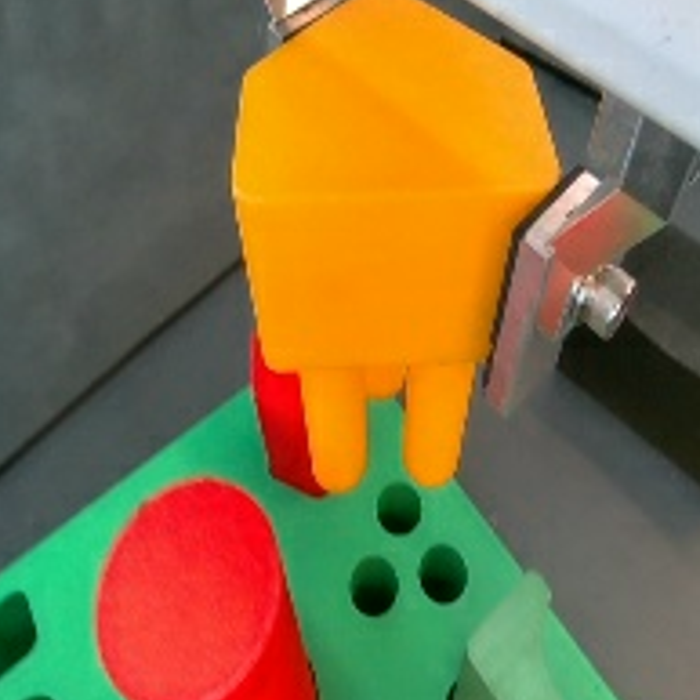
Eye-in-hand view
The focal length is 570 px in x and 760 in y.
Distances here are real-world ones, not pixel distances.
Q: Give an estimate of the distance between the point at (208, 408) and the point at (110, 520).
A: Approx. 10.2 cm
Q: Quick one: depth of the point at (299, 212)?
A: Approx. 11.1 cm
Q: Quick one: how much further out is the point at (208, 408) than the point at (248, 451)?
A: Approx. 7.7 cm
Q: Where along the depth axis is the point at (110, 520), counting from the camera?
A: Approx. 27.5 cm
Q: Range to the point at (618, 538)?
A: Approx. 30.9 cm
